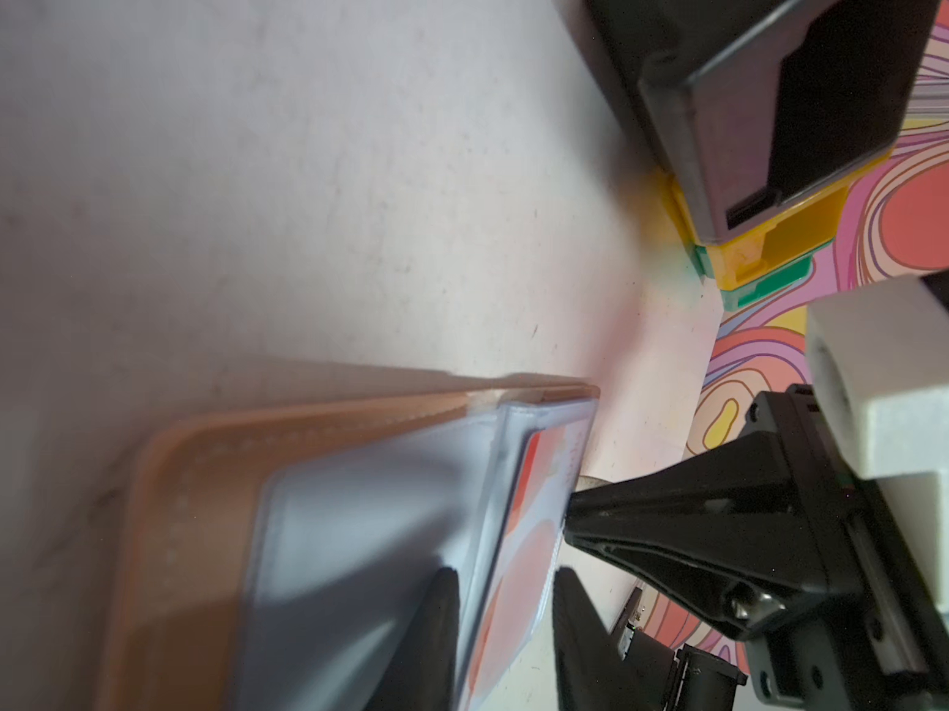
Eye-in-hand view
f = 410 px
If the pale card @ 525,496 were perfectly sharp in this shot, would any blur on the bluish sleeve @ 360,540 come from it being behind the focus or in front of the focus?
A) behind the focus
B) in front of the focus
B
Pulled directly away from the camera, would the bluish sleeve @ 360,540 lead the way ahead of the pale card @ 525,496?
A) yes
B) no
B
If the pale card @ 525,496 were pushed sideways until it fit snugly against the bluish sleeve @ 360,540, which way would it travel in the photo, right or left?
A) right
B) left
B
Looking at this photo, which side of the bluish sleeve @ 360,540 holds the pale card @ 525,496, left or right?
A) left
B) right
B
